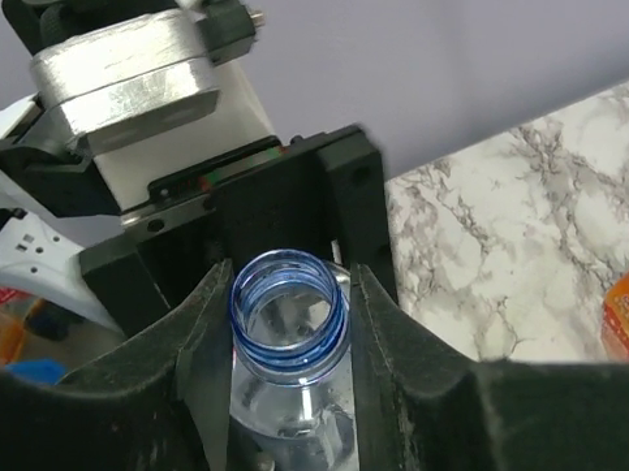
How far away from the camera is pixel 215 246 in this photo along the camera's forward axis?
0.179 metres

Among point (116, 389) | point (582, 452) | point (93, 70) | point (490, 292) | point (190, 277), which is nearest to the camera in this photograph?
point (582, 452)

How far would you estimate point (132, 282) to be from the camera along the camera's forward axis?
0.159m

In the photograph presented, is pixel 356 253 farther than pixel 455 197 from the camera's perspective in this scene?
No

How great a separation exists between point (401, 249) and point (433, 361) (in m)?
0.579

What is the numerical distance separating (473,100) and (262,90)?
0.297 meters

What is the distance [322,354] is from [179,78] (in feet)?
0.252

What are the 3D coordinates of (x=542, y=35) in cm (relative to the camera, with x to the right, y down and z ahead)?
(30.1, -26.4, 65.4)

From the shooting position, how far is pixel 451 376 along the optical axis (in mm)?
71

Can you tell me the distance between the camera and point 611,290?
14.89 inches

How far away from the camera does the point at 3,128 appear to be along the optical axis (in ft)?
0.952

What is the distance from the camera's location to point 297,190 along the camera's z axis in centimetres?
18.1

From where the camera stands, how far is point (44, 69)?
123 millimetres

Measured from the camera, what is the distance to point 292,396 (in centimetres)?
13.5

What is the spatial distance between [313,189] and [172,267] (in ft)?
0.182

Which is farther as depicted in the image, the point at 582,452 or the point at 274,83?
the point at 274,83

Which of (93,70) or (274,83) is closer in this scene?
(93,70)

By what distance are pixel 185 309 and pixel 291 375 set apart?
3.3 cm

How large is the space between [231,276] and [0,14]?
57.7 centimetres

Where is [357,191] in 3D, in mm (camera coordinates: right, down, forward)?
(15, -15, 175)

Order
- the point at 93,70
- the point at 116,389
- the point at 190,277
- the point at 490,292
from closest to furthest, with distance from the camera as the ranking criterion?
the point at 116,389, the point at 93,70, the point at 190,277, the point at 490,292

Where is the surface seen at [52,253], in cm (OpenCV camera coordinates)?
(-23.5, 1.6, 45.9)

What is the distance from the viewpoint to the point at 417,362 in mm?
79
